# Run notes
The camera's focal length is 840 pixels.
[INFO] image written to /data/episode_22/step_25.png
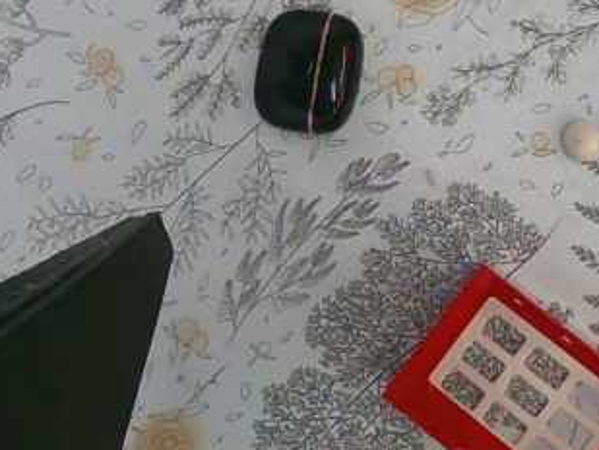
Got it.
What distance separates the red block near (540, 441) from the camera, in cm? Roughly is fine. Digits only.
34
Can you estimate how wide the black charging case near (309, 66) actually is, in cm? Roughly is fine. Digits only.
4
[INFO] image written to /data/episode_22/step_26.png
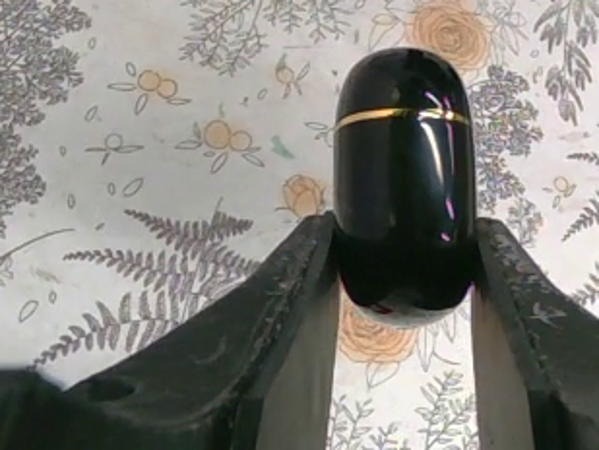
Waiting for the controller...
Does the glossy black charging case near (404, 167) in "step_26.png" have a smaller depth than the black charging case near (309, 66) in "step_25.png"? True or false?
True
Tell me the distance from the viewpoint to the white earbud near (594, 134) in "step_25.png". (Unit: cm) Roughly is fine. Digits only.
34
